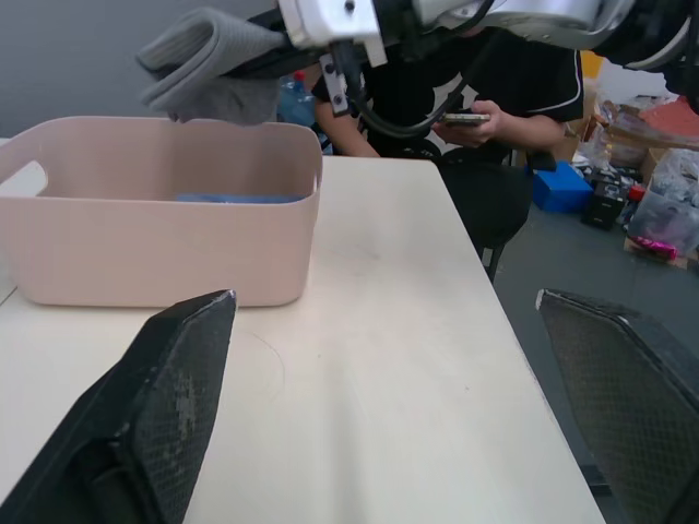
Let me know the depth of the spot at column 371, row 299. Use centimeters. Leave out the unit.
34.5

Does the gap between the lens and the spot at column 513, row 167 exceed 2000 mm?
no

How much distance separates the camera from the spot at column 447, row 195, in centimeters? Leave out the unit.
51.8

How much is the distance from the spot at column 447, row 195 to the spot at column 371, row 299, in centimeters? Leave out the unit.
22.7

